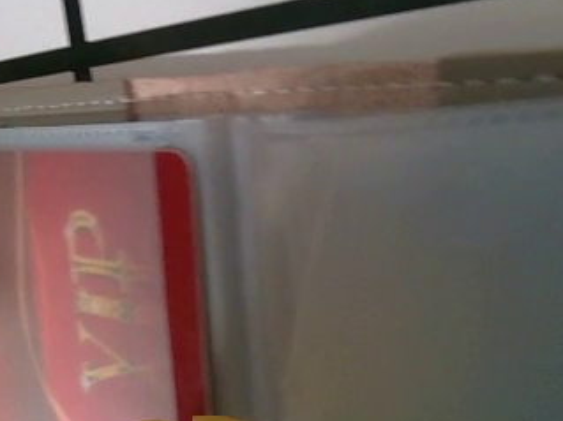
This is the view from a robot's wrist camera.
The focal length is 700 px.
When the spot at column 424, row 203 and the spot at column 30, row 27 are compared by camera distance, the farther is the spot at column 30, row 27.
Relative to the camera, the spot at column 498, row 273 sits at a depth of 7.9 cm.
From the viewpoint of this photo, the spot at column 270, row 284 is 9.0 cm away.
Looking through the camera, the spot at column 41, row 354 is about 11.2 cm away.
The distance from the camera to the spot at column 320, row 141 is 8.6 cm.
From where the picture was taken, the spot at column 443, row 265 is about 8.2 cm away.
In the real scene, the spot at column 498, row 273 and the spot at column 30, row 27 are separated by 7.9 cm, point to point.
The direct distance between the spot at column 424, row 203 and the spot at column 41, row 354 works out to 6.8 cm.
